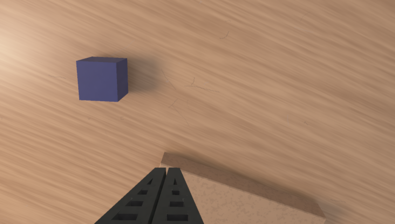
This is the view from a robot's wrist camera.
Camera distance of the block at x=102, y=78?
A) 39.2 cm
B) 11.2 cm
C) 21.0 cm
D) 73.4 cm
C
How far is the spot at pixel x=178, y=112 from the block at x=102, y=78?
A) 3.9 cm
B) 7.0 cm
B
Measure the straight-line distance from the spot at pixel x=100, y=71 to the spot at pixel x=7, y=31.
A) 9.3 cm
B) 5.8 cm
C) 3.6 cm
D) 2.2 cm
A
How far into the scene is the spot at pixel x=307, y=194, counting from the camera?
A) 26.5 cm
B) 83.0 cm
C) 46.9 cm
A
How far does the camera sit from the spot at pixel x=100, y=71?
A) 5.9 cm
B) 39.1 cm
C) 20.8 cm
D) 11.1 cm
C
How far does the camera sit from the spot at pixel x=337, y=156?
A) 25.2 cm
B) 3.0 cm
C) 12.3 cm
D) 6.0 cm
A
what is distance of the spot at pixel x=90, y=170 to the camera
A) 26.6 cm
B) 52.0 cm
A
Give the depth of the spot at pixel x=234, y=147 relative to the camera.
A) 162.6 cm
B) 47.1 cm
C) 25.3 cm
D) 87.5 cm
C
